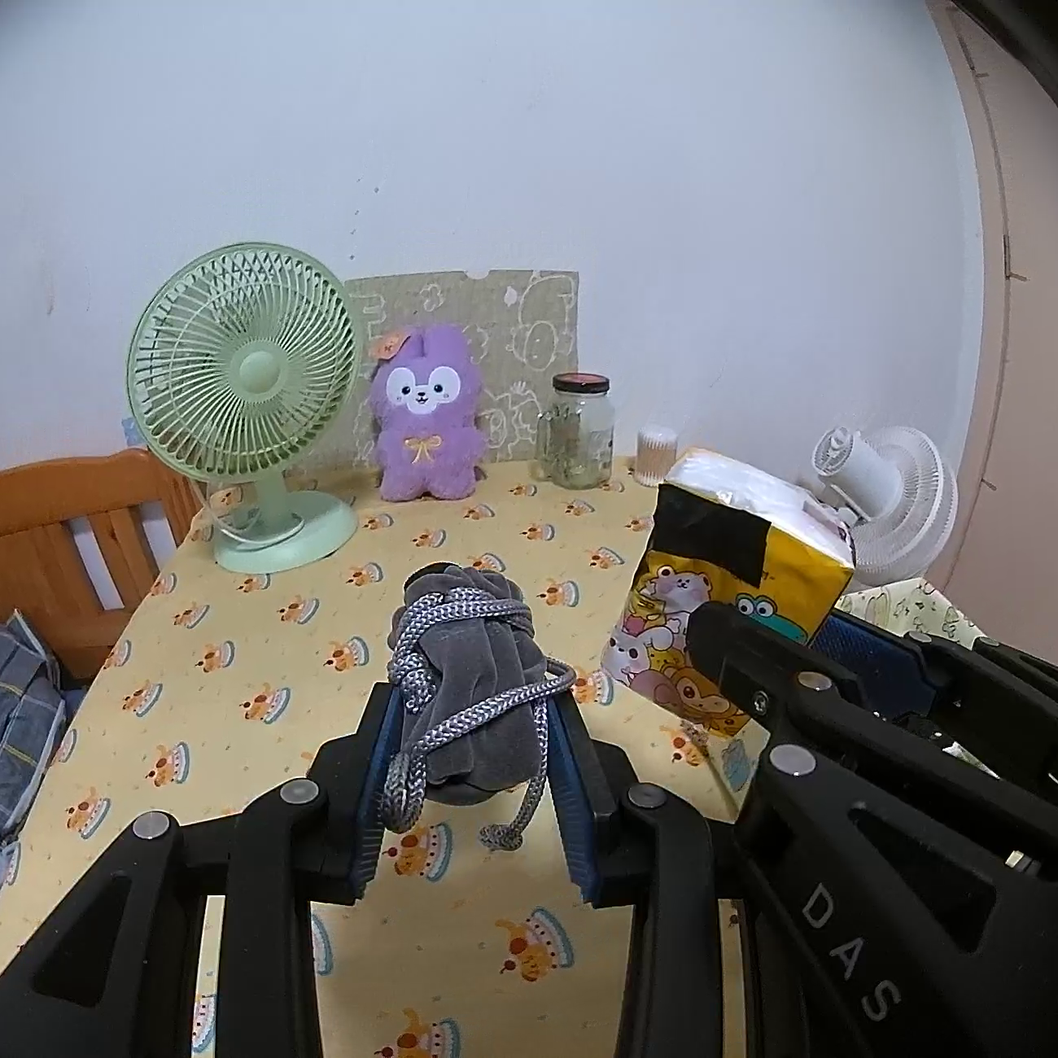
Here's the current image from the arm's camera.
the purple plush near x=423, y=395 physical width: 125 millimetres
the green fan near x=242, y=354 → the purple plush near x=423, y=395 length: 263 millimetres
